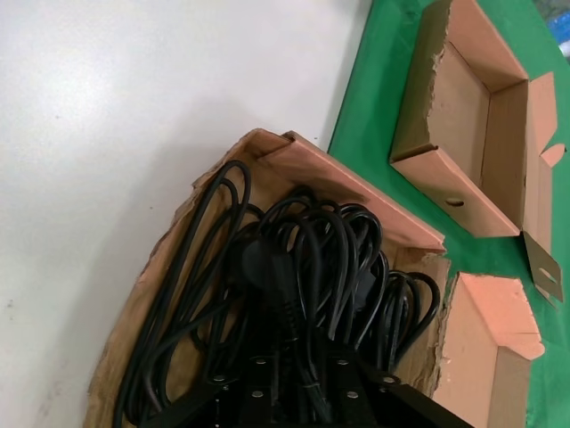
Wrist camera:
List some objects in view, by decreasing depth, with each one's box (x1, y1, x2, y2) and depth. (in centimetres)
1. brown cardboard box: [391, 0, 565, 300], 46.7 cm
2. brown cardboard box: [434, 274, 544, 428], 40.0 cm
3. brown cardboard box: [84, 129, 449, 428], 25.2 cm
4. black power cable: [113, 160, 440, 428], 20.7 cm

